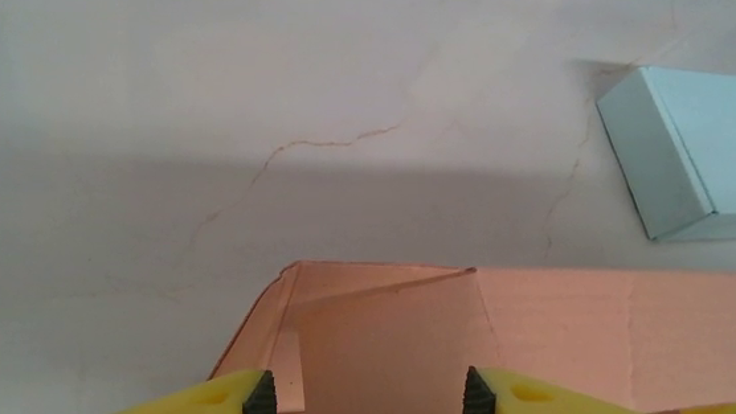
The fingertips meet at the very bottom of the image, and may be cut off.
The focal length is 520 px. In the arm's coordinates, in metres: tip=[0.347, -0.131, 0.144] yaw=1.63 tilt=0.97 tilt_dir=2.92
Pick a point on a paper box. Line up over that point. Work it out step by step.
Paper box: at (368, 347)
Spot straight below the gripper: (329, 408)
Error right in the image: about 0.009 m
Error up in the image: about 0.014 m
Image right, in the arm's axes = (cos(yaw), sin(yaw)) = (cos(1.63), sin(1.63)) = (-0.059, 0.998)
Image up, in the arm's axes = (-sin(yaw), cos(yaw)) = (-0.998, -0.059)
Move = error right * image right + error up * image up = 0.009 * (-0.059, 0.998) + 0.014 * (-0.998, -0.059) = (-0.015, 0.008) m
Goal = tip + move = (0.347, -0.131) + (-0.015, 0.008) = (0.332, -0.123) m
Distance to move = sqrt((-0.015)^2 + 0.008^2) = 0.017 m
Lined up to begin with (within 0.02 m)? 0.017 < 0.02, so yes
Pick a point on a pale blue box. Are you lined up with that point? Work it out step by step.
Pale blue box: at (698, 136)
Spot straight below the gripper: (329, 408)
Error right in the image: about 0.246 m
Error up in the image: about 0.164 m
Image right, in the arm's axes = (cos(yaw), sin(yaw)) = (cos(1.63), sin(1.63)) = (-0.059, 0.998)
Image up, in the arm's axes = (-sin(yaw), cos(yaw)) = (-0.998, -0.059)
Move = error right * image right + error up * image up = 0.246 * (-0.059, 0.998) + 0.164 * (-0.998, -0.059) = (-0.178, 0.236) m
Goal = tip + move = (0.347, -0.131) + (-0.178, 0.236) = (0.169, 0.105) m
Distance to move = sqrt((-0.178)^2 + 0.236^2) = 0.296 m
Lined up (within 0.02 m)? 0.296 >= 0.02, so no
